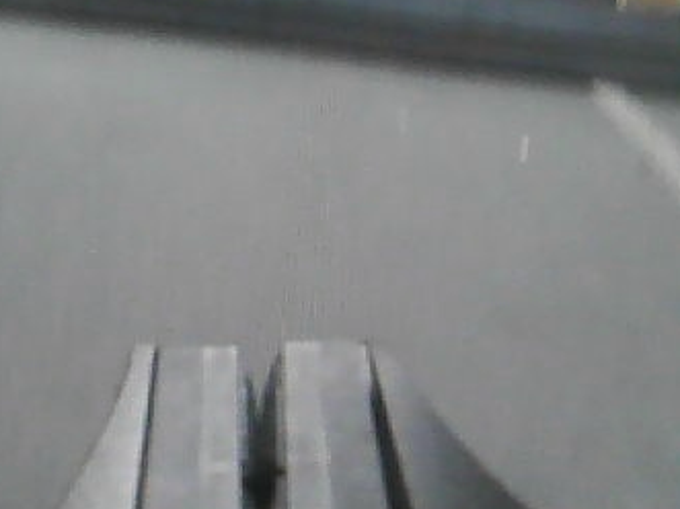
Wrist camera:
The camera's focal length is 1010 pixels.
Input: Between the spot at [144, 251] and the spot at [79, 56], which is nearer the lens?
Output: It looks like the spot at [144, 251] is nearer.
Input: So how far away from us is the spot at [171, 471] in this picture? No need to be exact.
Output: The camera is 0.09 metres from the spot at [171, 471].
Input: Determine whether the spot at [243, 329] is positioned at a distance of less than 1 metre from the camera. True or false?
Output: True.
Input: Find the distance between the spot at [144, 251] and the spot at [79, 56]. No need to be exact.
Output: Estimated: 0.36 metres.
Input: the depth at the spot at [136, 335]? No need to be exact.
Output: 0.46 metres, roughly.
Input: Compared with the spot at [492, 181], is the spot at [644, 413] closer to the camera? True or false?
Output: True.
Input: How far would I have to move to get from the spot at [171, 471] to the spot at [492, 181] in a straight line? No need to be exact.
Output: ~0.61 metres
